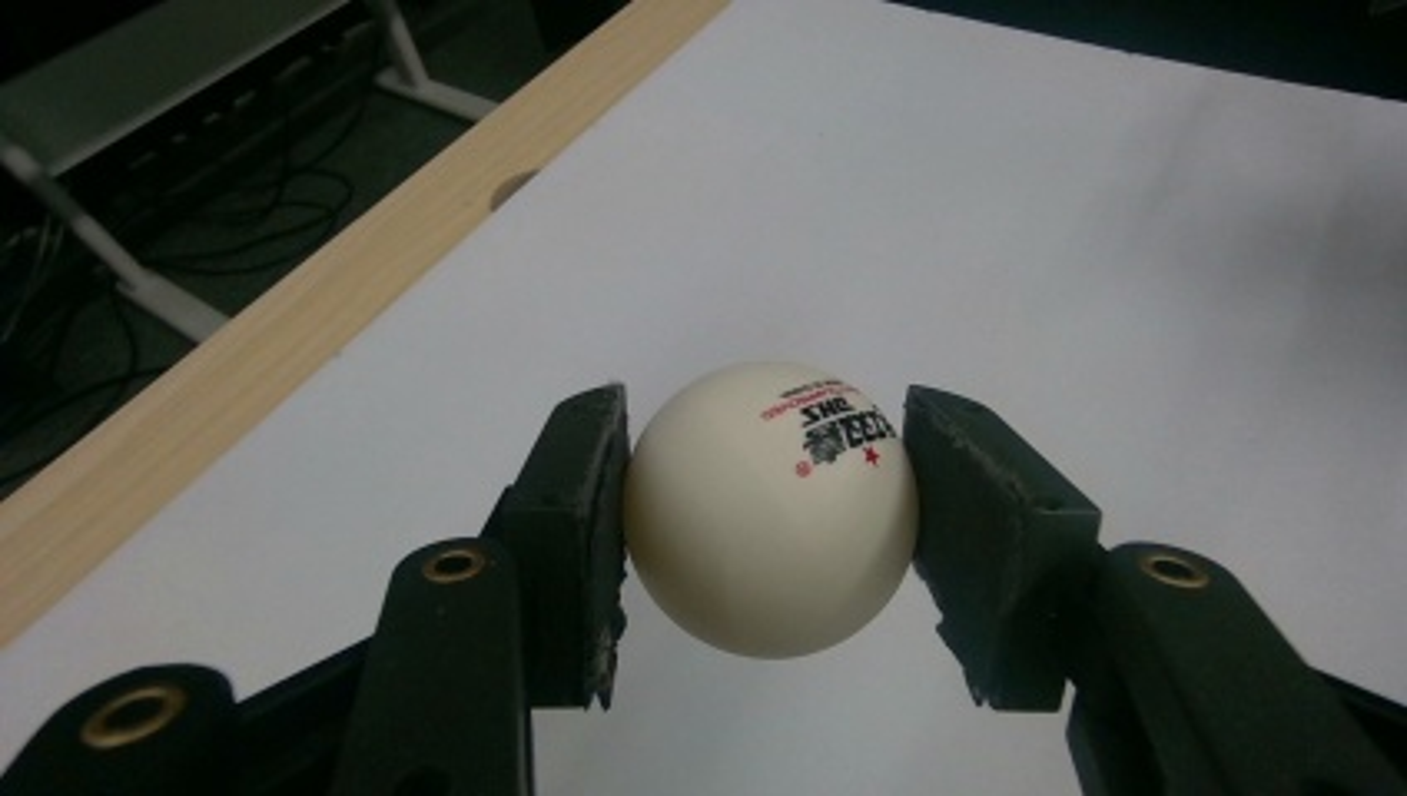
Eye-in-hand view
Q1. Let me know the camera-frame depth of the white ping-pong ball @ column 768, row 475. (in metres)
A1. 0.073

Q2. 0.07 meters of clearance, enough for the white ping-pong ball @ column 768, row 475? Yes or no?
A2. yes

